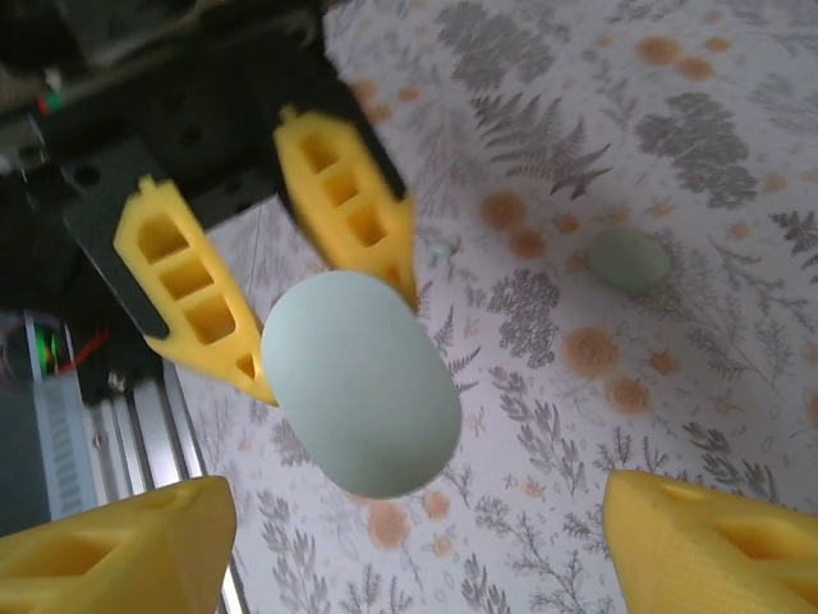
**Question:** In the picture from the camera on the wrist, what's the up/down difference between the case at 361,384 and the gripper's direction line?
**Answer:** 0.2 inches up.

**Question:** fingers to the earbud at 629,256 how far
a. 9.4 inches
b. 14.1 inches
c. 4.2 inches
d. 6.3 inches
**Answer:** b

**Question:** Need the left-right offset of the case at 361,384 wrt the fingertips.
**Answer:** 0.5 inches to the left.

**Question:** Ignoring left-right and up-down, how far ahead of the fingers along the tool axis is the case at 361,384?
**Answer:** 1.1 inches.

